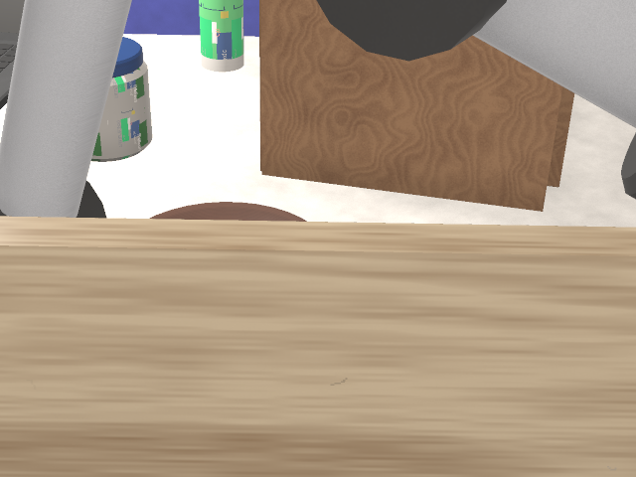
Give the 3D distance separating the spot at [566, 311] and the spot at [44, 336].
1) 76.6 cm
2) 38.0 cm
3) 154.7 cm
4) 18.8 cm
=> 4) 18.8 cm
Give the 3D distance separating the spot at [267, 249] and the spot at [471, 40].
1) 53.6 cm
2) 25.7 cm
3) 12.3 cm
4) 5.9 cm
=> 1) 53.6 cm
Give the 3D distance separating the spot at [475, 141] and the spot at [447, 112].
1) 3.6 cm
2) 7.5 cm
3) 15.8 cm
=> 1) 3.6 cm
Which of the spot at [447, 112] or the spot at [267, 249] is the shorter distance from the camera?
1) the spot at [267, 249]
2) the spot at [447, 112]
=> 1) the spot at [267, 249]
Let me know the depth of the spot at [471, 40].
1) 82.9 cm
2) 167.7 cm
3) 339.2 cm
4) 41.0 cm
=> 1) 82.9 cm
Need depth of the spot at [199, 212] from the camera.
1) 84.1 cm
2) 159.6 cm
=> 1) 84.1 cm
